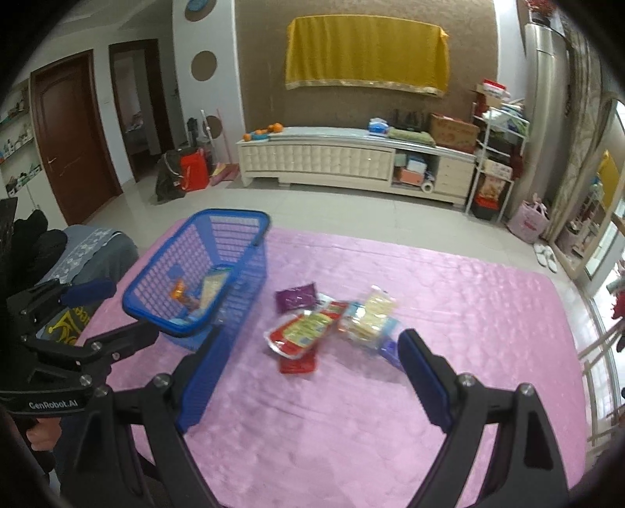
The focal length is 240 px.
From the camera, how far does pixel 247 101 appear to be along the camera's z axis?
1.58m

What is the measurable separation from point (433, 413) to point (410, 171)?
5.246ft

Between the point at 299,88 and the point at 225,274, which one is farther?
the point at 299,88

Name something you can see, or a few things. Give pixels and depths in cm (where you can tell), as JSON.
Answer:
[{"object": "orange packet", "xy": [177, 290], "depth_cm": 33.2}, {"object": "white cabinet", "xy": [332, 160], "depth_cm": 146.9}, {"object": "purple packet", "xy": [295, 297], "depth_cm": 41.3}, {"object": "blue plastic basket", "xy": [234, 226], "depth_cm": 43.2}, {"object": "cracker pack", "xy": [371, 312], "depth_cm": 33.9}, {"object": "brown door", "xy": [74, 141]}]

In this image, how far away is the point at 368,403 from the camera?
0.28 meters

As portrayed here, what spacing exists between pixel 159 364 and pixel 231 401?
0.15m

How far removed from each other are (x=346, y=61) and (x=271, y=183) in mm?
1096

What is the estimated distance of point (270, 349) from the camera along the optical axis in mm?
349

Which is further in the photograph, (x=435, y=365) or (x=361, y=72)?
(x=361, y=72)

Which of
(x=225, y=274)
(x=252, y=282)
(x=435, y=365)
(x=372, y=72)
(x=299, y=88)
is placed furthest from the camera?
(x=299, y=88)

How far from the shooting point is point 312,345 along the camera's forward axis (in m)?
0.34

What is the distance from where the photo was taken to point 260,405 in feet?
0.93

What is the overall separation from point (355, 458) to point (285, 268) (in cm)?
36.3

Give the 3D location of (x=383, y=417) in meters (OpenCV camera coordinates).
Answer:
(0.094, 0.203, 0.264)

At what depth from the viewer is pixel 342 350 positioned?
13.59 inches

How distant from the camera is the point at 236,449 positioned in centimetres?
23.3

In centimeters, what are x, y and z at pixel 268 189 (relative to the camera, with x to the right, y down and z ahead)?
(-33.3, -56.2, 168.5)

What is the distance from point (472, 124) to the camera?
3.617ft
